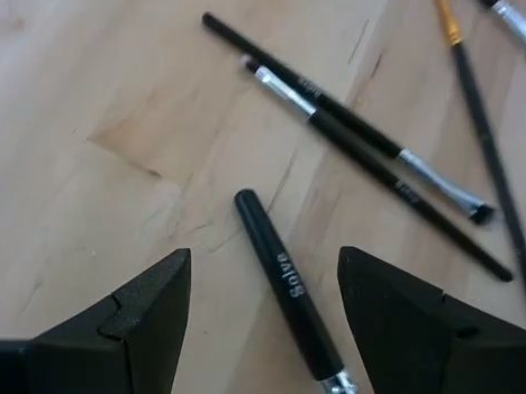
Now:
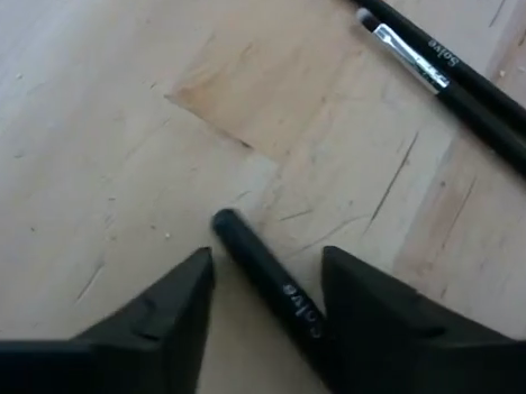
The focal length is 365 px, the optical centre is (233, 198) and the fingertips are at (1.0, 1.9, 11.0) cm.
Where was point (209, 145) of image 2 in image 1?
[125, 176]
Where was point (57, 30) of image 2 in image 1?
out of view
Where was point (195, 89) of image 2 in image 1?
[111, 131]
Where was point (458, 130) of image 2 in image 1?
[326, 147]
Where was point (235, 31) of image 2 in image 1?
[142, 81]
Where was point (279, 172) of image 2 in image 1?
[183, 193]
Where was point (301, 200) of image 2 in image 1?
[203, 215]
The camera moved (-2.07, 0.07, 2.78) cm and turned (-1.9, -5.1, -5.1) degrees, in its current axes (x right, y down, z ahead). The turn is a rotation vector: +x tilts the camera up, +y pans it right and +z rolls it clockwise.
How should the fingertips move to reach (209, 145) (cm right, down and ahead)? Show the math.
Same point in image 1: (125, 176)
Lens distortion: small
Without the rotation = (125, 176) rotated by (1.9, 5.1, 5.1) degrees = (162, 157)
Disparity in x = 162 - 209 = -47 px
Pixels from centre = 162 - 233 = -71 px
Depth = (focal length * move right - pixels from centre * move ahead) / disparity = (365 * (-2.07) - (-71) * 2.78) / (-47) = (-755.55 - (-197.38)) / (-47) = -558.17 / (-47) = 11.9 cm
Right of the camera = (x - centre x) * depth / focal length = (209 - 233) * 11.9 / 365 = -0.8 cm
Down from the camera = (y - centre y) * depth / focal length = (145 - 198) * 11.9 / 365 = -1.7 cm
From the fingertips = (right, down, depth) - fingertips = (-0.8, -1.7, 11.9) - (1.0, 1.9, 11.0) = (-1.8, -3.6, 0.9) cm
Would closing now pinch that exact spot? no
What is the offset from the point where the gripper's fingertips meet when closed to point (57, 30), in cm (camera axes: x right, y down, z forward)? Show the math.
Same point in image 1: out of view, so can't triangulate
Estimated depth ~ 12.3 cm
Right of the camera = (x - centre x) * depth / focal length = (57 - 233) * 12.3 / 365 = -5.9 cm
Down from the camera = (y - centre y) * depth / focal length = (30 - 198) * 12.3 / 365 = -5.7 cm
From the fingertips = (right, down, depth) - fingertips = (-5.9, -5.7, 12.3) - (1.0, 1.9, 11.0) = (-6.9, -7.6, 1.3) cm
Would closing now pinch that exact spot? no
